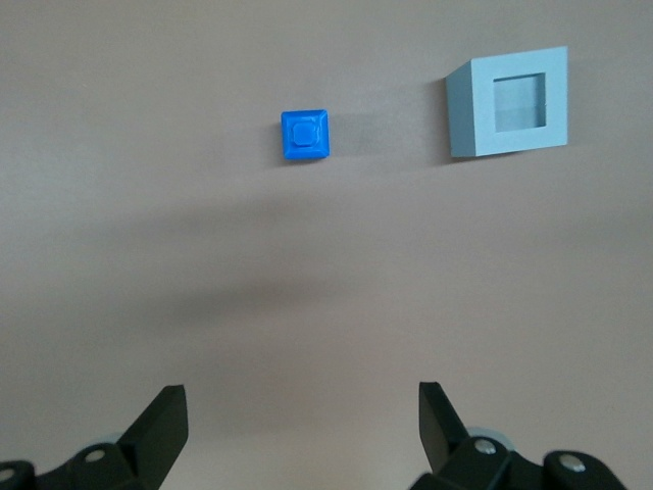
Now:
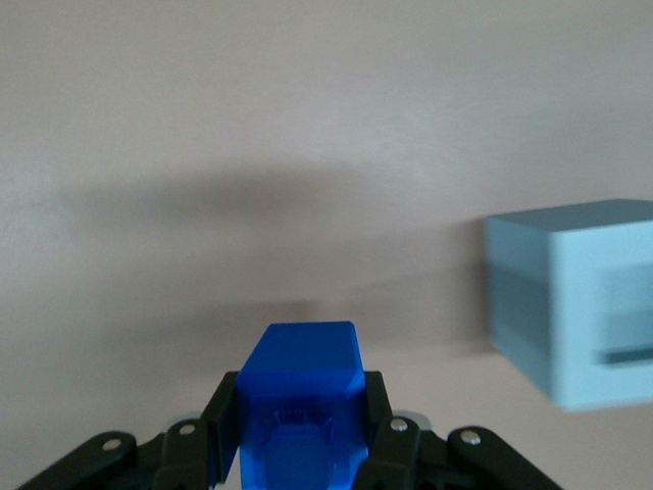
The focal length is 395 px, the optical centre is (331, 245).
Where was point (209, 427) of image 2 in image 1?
on the gripper
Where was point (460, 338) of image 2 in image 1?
[432, 153]
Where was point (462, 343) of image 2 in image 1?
[433, 156]
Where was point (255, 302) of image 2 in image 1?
hidden
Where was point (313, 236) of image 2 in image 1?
[344, 87]
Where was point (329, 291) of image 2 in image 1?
[353, 122]
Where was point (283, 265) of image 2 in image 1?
[326, 106]
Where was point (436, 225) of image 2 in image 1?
[416, 81]
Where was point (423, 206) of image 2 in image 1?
[408, 69]
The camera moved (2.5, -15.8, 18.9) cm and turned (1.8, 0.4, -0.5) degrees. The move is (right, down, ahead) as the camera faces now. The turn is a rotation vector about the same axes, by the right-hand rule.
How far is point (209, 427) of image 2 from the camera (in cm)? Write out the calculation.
Same point in image 1: it moves with the camera, so can't triangulate
Depth ≈ 11.2 cm
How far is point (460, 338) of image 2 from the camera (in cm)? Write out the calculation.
Same point in image 1: (432, 153)
Lens distortion: small
With the camera's turn undone = (432, 153) rotated by (-1.8, -0.4, 0.5) degrees = (429, 167)
Shift in y = 167 - 338 = -171 px
Pixels from centre = 167 - 245 = -78 px
Depth = (focal length * move down - pixels from centre * move ahead) / shift = (395 * (-15.8) - (-78) * 18.9) / (-171) = (-6241 - (-1474.2)) / (-171) = -4766.8 / (-171) = 27.9 cm
